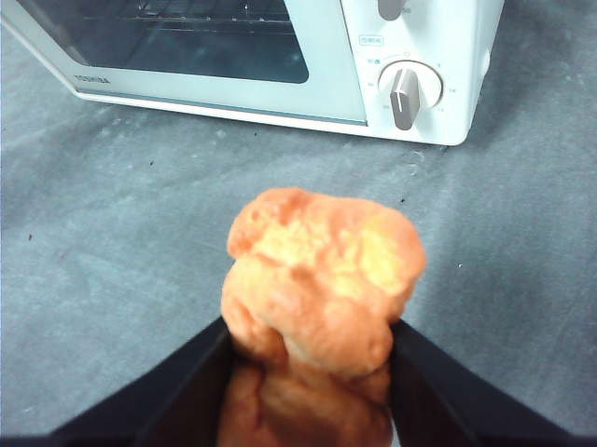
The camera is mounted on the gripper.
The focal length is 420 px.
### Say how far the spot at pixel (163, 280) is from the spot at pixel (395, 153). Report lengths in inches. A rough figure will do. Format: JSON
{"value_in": 8}

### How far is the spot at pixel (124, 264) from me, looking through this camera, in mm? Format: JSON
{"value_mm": 334}

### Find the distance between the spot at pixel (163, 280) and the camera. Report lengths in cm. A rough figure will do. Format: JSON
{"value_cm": 32}

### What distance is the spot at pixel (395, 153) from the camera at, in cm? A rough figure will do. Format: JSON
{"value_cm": 32}

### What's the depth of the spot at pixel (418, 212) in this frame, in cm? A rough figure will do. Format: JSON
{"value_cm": 29}

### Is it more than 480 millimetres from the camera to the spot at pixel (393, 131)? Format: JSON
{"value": false}

